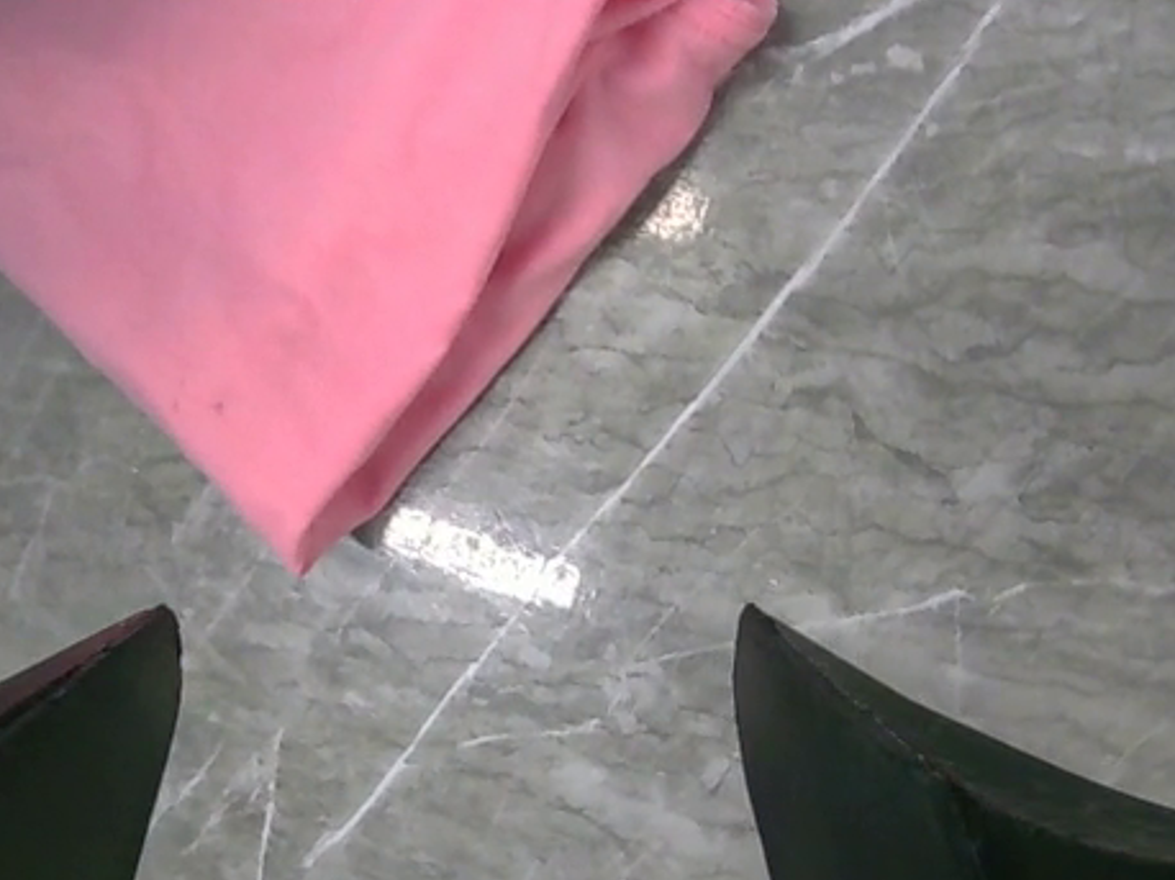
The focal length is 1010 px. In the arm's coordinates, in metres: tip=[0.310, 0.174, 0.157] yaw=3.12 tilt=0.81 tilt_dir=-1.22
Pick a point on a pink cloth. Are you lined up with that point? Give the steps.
Pink cloth: pixel (298, 155)
Spot straight below the gripper: (660, 513)
Gap right in the picture ~ -0.095 m
Gap up in the picture ~ 0.098 m
Picture right, in the arm's axes = (cos(yaw), sin(yaw)) = (cos(3.12), sin(3.12)) = (-1.000, 0.022)
Picture up, in the arm's axes = (-sin(yaw), cos(yaw)) = (-0.022, -1.000)
Move = gap right * picture right + gap up * picture up = -0.095 * (-1.000, 0.022) + 0.098 * (-0.022, -1.000) = (0.093, -0.100) m
Goal = tip + move = (0.310, 0.174) + (0.093, -0.100) = (0.403, 0.074) m
Length of the move = sqrt(0.093**2 + (-0.100)**2) = 0.137 m
Lined up (within 0.02 m)? 0.137 >= 0.02, so no
